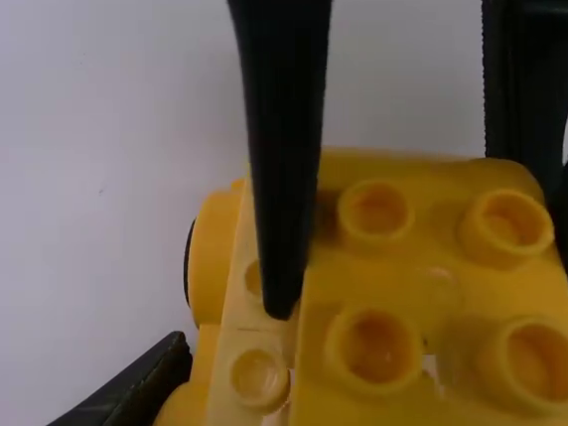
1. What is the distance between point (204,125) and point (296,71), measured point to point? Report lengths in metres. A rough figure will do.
Approx. 0.10 m
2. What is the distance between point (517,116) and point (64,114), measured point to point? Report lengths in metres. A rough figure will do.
Approx. 0.15 m
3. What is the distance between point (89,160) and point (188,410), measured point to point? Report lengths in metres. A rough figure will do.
Approx. 0.10 m
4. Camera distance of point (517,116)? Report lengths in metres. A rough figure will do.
Approx. 0.07 m
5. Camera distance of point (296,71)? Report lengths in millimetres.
Approx. 41 mm
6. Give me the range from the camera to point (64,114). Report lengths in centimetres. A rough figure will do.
Approx. 15 cm
